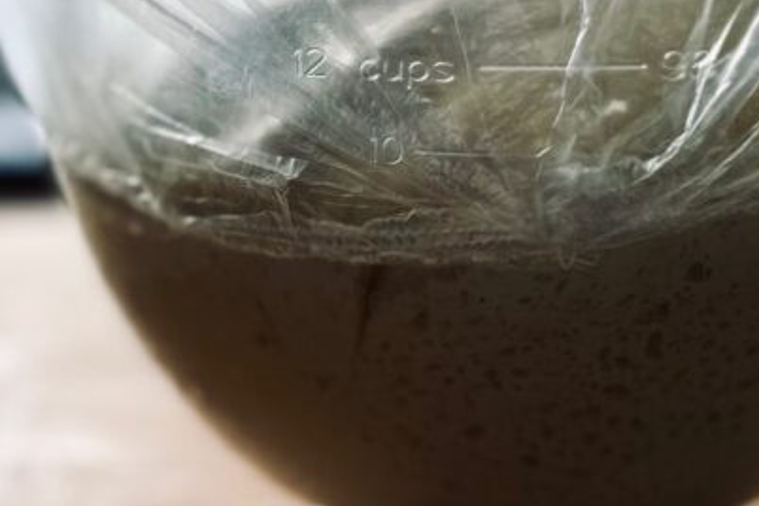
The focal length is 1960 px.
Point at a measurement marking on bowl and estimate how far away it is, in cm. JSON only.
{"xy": [565, 67], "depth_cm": 37.2}
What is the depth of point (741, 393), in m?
0.40
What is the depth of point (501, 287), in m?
0.39
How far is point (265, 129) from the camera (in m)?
0.39
